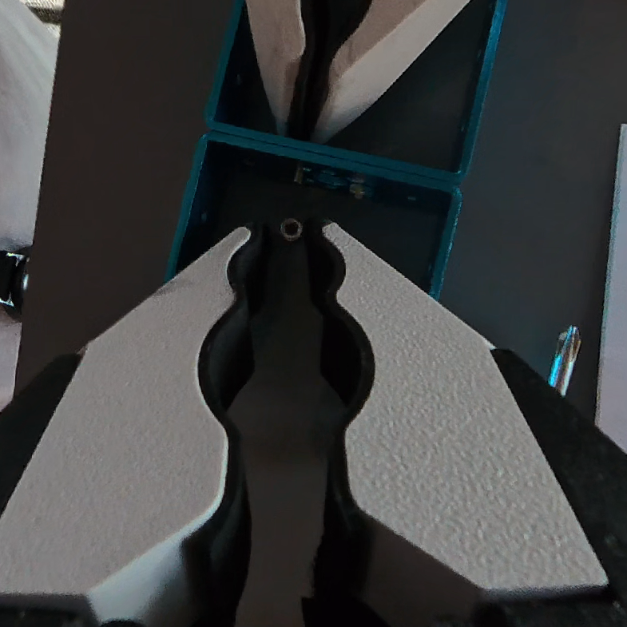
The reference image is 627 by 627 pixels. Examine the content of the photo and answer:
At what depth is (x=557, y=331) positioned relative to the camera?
0.154 meters

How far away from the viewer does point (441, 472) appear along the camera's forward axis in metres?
0.078

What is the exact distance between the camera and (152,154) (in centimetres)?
16.1

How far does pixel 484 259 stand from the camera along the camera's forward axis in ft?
0.510

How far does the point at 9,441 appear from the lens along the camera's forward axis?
8.1cm

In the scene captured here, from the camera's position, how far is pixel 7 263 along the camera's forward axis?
24.1 centimetres

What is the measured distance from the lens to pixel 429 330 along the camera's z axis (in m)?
0.101

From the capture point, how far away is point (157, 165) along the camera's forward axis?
161 mm
